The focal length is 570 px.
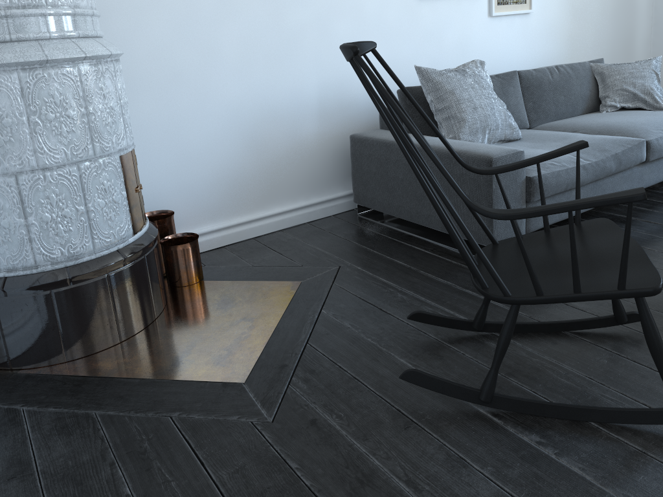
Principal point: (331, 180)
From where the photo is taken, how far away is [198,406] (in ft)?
5.53

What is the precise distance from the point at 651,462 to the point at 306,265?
1610 millimetres

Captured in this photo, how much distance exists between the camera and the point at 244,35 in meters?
2.90

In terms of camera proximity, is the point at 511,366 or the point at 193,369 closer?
the point at 511,366

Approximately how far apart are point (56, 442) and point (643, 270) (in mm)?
1630

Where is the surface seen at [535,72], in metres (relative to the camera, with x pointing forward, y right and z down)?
(3.67, 1.31, -0.70)

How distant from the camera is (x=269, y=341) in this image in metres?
2.01

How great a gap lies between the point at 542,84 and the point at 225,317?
8.39 feet

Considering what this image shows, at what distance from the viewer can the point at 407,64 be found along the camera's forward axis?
11.6 feet

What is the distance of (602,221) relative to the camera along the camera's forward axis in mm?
1790

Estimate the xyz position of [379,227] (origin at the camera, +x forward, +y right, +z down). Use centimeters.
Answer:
(309, 26, 25)

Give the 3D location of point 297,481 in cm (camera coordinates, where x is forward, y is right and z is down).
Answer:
(137, -8, 72)

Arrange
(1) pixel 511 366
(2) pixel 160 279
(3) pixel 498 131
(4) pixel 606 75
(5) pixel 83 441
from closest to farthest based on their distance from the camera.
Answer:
(5) pixel 83 441 < (1) pixel 511 366 < (2) pixel 160 279 < (3) pixel 498 131 < (4) pixel 606 75

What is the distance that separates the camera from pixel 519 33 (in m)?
4.06

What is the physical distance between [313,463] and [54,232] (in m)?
1.14

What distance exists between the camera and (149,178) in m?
2.74

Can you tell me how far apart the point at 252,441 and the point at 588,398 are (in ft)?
3.04

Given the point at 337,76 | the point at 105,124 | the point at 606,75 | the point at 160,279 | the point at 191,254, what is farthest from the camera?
the point at 606,75

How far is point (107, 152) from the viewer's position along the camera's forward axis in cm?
202

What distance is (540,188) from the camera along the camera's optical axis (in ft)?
5.95

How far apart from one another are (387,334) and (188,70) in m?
1.59

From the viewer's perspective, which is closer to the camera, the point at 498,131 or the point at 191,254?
the point at 191,254

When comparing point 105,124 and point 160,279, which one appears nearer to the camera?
point 105,124
